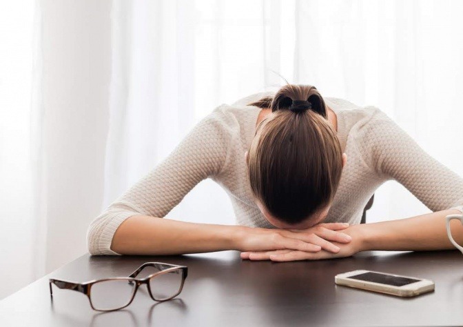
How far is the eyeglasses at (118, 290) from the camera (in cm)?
75.7
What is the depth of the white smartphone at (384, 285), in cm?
73.3
